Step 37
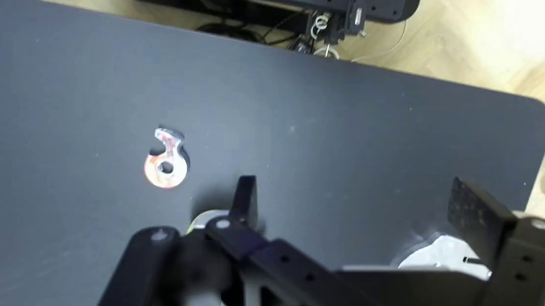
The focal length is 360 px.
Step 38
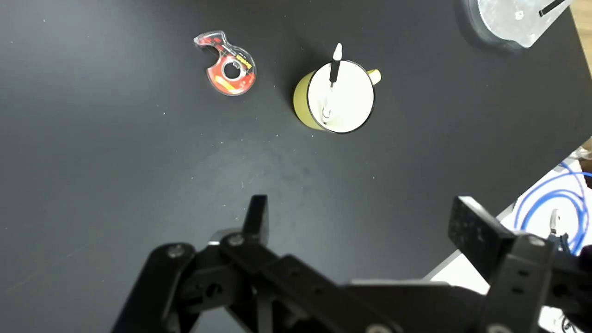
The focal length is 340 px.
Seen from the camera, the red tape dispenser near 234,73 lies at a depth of 475 mm.
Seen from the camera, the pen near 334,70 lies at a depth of 432 mm.
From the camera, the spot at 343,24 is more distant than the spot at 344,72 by 77 mm.
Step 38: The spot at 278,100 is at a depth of 503 mm.
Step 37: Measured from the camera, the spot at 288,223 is 610 mm away.
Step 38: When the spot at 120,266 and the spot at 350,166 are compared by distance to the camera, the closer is the spot at 120,266.
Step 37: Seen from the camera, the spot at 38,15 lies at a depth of 521 mm.
